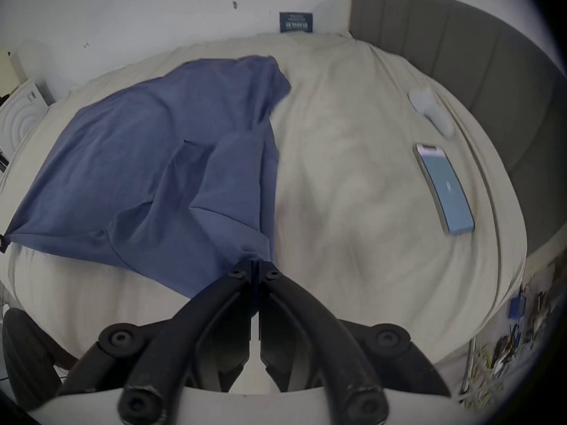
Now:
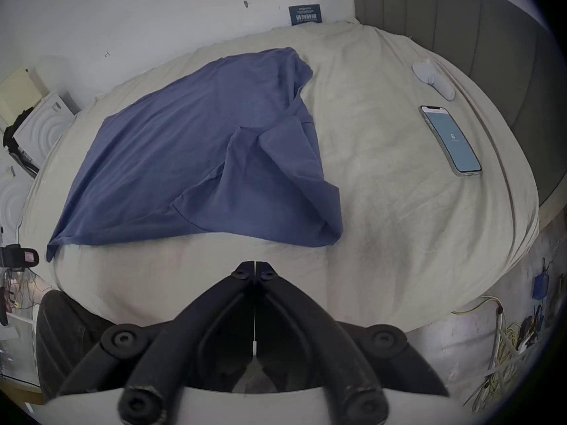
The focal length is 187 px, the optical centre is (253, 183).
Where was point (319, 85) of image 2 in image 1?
[298, 106]
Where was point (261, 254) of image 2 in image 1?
hidden
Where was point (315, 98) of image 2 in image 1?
[288, 124]
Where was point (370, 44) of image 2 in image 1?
[362, 62]
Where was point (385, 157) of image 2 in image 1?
[367, 216]
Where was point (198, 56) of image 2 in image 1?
[174, 56]
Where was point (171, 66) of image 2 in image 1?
[146, 64]
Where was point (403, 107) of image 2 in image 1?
[396, 144]
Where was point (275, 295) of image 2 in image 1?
on the gripper
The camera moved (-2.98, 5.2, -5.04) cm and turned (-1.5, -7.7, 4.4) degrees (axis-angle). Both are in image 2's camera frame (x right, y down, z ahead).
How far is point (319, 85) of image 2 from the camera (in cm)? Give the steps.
Match in image 1: (298, 106)
Lens distortion: too large to triangulate
Estimated depth ~ 30.5 cm
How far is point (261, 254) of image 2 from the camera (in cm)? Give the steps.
Match in image 1: hidden, so can't triangulate
Estimated depth ~ 17.7 cm
